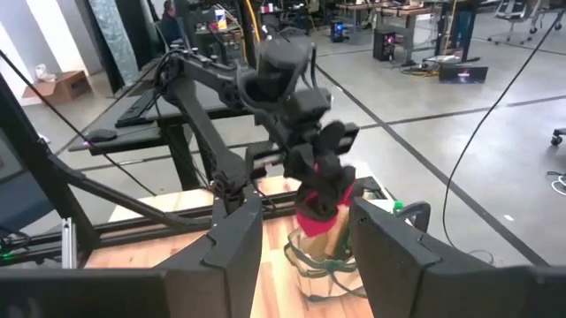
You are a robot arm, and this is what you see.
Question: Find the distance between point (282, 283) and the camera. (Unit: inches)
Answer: 22.2 in.

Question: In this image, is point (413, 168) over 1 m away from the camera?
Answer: Yes.

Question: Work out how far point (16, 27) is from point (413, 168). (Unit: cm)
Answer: 574.7 cm.

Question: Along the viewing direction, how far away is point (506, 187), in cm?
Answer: 200.6 cm.

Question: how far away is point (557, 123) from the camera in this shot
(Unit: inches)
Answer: 104.7 in.

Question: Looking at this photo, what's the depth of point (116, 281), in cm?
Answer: 3.4 cm.

